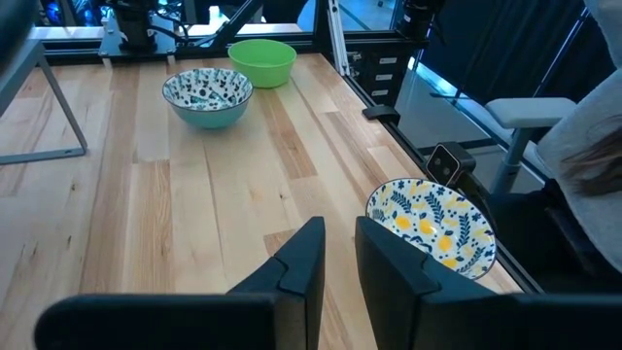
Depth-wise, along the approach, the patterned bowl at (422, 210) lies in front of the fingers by 214 millimetres.
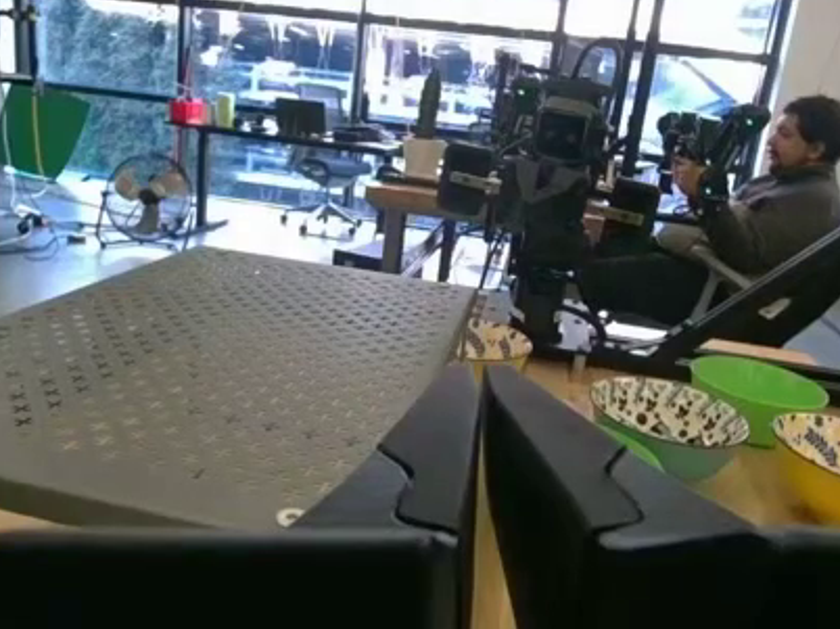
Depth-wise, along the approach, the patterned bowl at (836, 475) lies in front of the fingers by 283 millimetres.
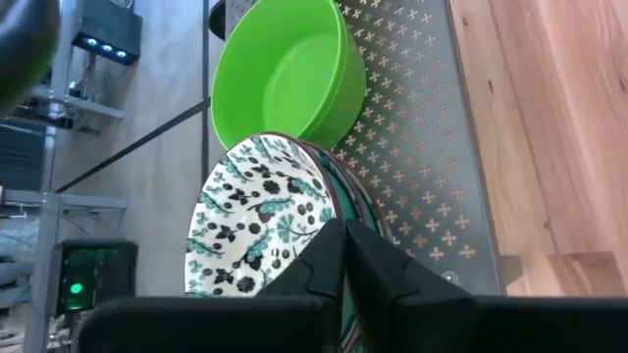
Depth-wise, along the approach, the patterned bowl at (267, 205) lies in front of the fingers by 77 millimetres.
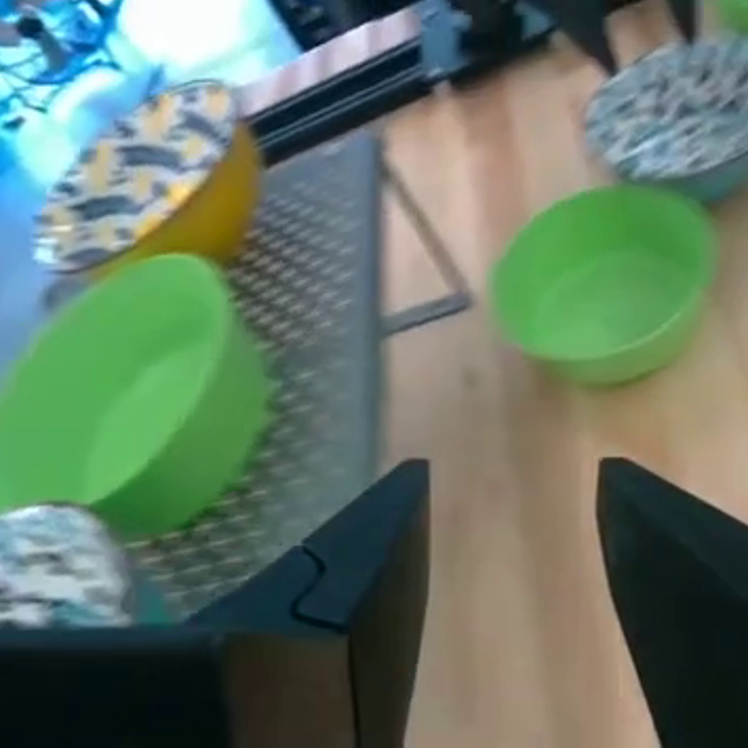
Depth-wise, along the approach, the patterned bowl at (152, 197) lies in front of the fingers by 249 millimetres.
